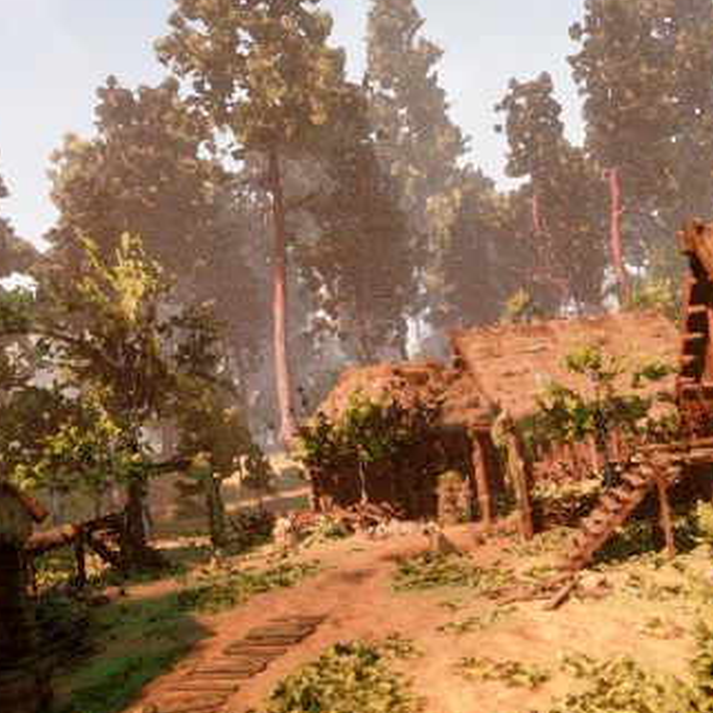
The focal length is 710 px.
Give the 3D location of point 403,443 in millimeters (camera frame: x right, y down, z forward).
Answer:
(1861, 3224, 26143)

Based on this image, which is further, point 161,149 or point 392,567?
point 161,149

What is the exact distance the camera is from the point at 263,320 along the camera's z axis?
253ft

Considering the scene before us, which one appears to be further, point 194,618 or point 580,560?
point 194,618

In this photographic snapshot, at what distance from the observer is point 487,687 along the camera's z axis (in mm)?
10798

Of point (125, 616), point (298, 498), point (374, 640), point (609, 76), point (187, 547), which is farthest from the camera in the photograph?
point (609, 76)

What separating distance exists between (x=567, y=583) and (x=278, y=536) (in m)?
16.0

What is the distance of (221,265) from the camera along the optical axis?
75683mm

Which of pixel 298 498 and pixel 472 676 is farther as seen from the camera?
pixel 298 498

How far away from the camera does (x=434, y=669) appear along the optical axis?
11582mm

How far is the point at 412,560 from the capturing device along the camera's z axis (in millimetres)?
18192

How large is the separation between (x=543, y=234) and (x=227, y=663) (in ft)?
217

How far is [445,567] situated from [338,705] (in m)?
7.33

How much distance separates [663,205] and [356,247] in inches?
1237

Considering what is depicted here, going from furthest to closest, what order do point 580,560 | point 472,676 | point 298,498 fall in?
point 298,498, point 580,560, point 472,676

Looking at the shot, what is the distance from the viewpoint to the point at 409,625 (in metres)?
14.3

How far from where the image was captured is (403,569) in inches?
699

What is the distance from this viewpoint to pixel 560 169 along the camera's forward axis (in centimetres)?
7381

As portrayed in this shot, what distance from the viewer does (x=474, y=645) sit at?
12402 mm

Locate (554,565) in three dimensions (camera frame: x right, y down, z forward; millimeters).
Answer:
(4701, 4906, 16157)

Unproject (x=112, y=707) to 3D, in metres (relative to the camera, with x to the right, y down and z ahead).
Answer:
(-4.07, 5.98, 12.42)

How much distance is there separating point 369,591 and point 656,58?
77.3 meters

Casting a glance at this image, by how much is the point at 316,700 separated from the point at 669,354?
30.9 metres
